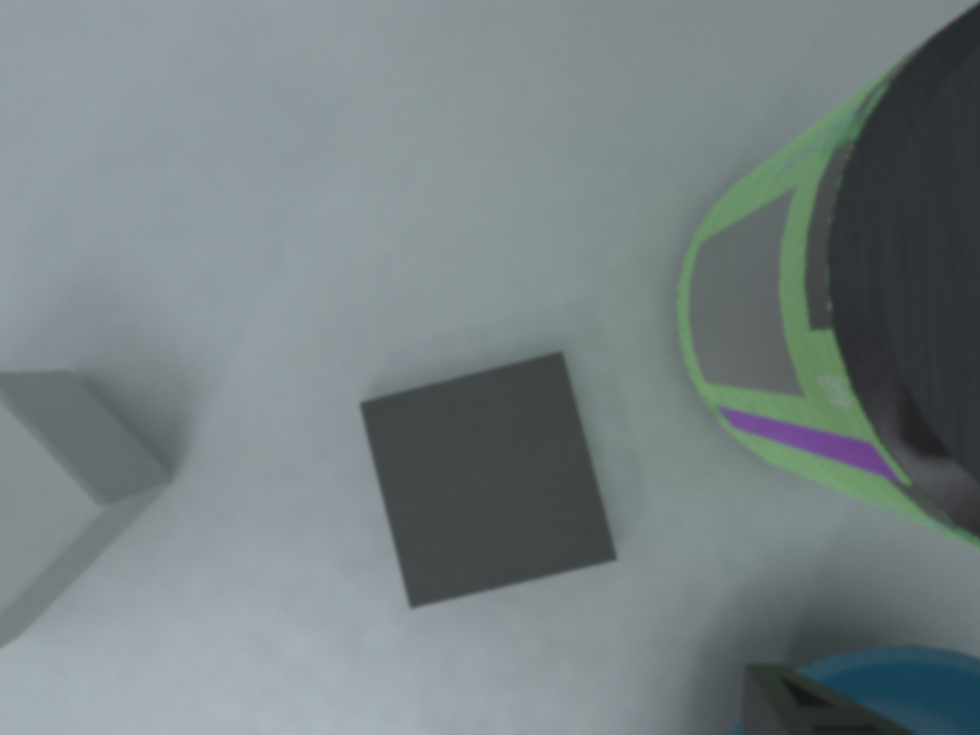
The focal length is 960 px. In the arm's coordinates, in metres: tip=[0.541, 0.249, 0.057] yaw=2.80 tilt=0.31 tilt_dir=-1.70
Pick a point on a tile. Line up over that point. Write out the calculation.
Tile: at (486, 479)
Where the gripper would land: (435, 514)
Error right in the image ≈ 0.012 m
Error up in the image ≈ 0.008 m
Image right, in the arm's axes = (cos(yaw), sin(yaw)) = (cos(2.80), sin(2.80)) = (-0.942, 0.335)
Image up, in the arm's axes = (-sin(yaw), cos(yaw)) = (-0.335, -0.942)
Move = error right × image right + error up × image up = 0.012 × (-0.942, 0.335) + 0.008 × (-0.335, -0.942) = (-0.014, -0.004) m
Target = tip + move = (0.541, 0.249) + (-0.014, -0.004) = (0.527, 0.245) m
Distance to move = √((-0.014)² + (-0.004)²) = 0.015 m
Lined up before moving (within 0.02 m)? 0.015 < 0.02, so yes
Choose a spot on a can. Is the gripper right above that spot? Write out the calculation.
Can: at (865, 292)
Where the gripper would land: (435, 514)
Error right in the image ≈ 0.057 m
Error up in the image ≈ 0.042 m
Image right, in the arm's axes = (cos(yaw), sin(yaw)) = (cos(2.80), sin(2.80)) = (-0.942, 0.335)
Image up, in the arm's axes = (-sin(yaw), cos(yaw)) = (-0.335, -0.942)
Move = error right × image right + error up × image up = 0.057 × (-0.942, 0.335) + 0.042 × (-0.335, -0.942) = (-0.068, -0.020) m
Target = tip + move = (0.541, 0.249) + (-0.068, -0.020) = (0.473, 0.229) m
Distance to move = √((-0.068)² + (-0.020)²) = 0.071 m
Lined up (within 0.02 m)? 0.071 ≥ 0.02, so no
